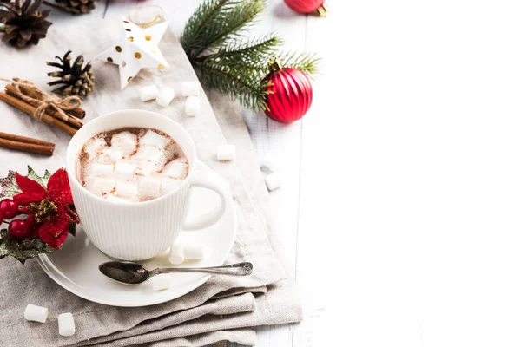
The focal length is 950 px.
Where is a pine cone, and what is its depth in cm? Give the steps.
Location: (72, 76)
Edge pixels: (47, 62), (91, 90)
Apparent size = √((91 - 47)² + (90 - 62)²) = 52 px
Physical size ≈ 4.8 cm
Distance = focal length × physical size / apparent size = 950 × 4.8 / 52 = 87.7 cm
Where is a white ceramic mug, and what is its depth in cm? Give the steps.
Location: (145, 215)
Edge pixels: (108, 114), (157, 253)
Apparent size = √((157 - 108)² + (253 - 114)²) = 147 px
Physical size ≈ 10.6 cm
Distance = focal length × physical size / apparent size = 950 × 10.6 / 147 = 68.5 cm
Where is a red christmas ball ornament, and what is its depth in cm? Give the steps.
Location: (287, 93)
Edge pixels: (277, 59), (290, 122)
Apparent size = √((290 - 277)² + (122 - 59)²) = 64 px
Physical size ≈ 6.0 cm
Distance = focal length × physical size / apparent size = 950 × 6.0 / 64 = 89.1 cm
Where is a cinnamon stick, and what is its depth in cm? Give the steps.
Location: (33, 103)
Edge pixels: (6, 85), (81, 127)
Apparent size = √((81 - 6)² + (127 - 85)²) = 86 px
Physical size ≈ 7.5 cm
Distance = focal length × physical size / apparent size = 950 × 7.5 / 86 = 82.8 cm
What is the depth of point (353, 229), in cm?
82.2
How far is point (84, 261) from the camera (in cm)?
70.8
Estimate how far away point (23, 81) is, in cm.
85.0
